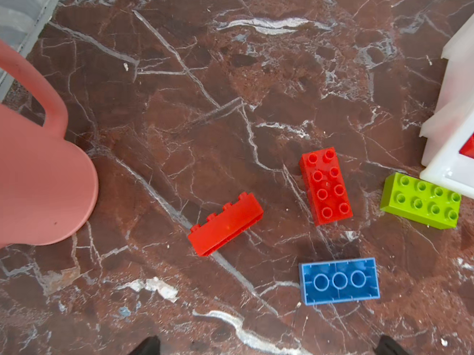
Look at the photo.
Q: If the blue brick seen at x=337, y=281 and the red lego seen at x=240, y=215 were packed into a tray keeping their left-to-right order from the photo, which end would the red lego seen at x=240, y=215 go in, right or left?
A: left
Q: If the blue brick seen at x=337, y=281 slid sideways at a constant speed, which way, left or right, would get it out of the photo sooner?
A: right
Q: Which way should the green brick seen at x=413, y=199 slide to get farther from the centre of the photo, left or right?
A: right
